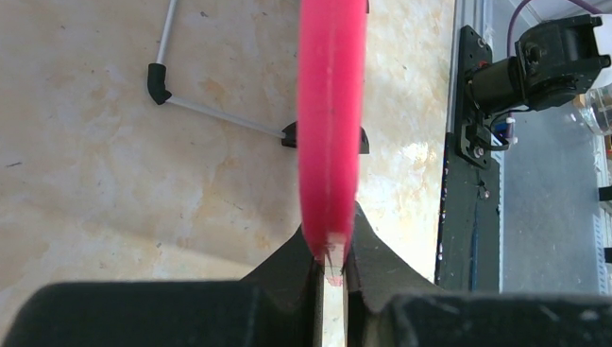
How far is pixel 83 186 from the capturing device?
233mm

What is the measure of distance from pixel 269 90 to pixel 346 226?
27.1cm

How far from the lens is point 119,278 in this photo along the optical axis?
236 millimetres

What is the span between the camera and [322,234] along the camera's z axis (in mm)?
66

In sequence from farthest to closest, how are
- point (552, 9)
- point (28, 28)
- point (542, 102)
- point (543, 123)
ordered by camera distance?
point (552, 9)
point (543, 123)
point (542, 102)
point (28, 28)

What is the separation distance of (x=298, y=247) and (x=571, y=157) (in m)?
0.806

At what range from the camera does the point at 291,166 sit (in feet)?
1.064

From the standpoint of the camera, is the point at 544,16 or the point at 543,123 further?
the point at 544,16

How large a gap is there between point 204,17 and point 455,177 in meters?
0.321

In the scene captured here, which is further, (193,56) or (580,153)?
(580,153)

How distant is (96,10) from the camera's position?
0.252m

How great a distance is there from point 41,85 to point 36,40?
1.02 inches

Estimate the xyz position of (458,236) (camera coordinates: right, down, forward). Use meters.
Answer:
(0.171, 0.071, 0.448)

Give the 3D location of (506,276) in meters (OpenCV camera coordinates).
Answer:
(0.251, 0.129, 0.497)

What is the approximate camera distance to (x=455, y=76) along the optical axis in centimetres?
51.3

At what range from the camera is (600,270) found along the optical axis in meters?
0.715

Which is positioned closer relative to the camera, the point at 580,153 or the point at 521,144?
the point at 521,144

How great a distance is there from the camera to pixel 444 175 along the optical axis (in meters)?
0.458

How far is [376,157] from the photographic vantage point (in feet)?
1.278

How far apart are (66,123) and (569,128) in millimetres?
826

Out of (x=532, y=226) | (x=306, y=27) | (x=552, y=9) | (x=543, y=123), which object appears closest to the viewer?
(x=306, y=27)

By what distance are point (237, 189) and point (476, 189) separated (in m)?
0.324

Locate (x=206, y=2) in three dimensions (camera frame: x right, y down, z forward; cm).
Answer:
(-7.3, -12.6, 30.1)
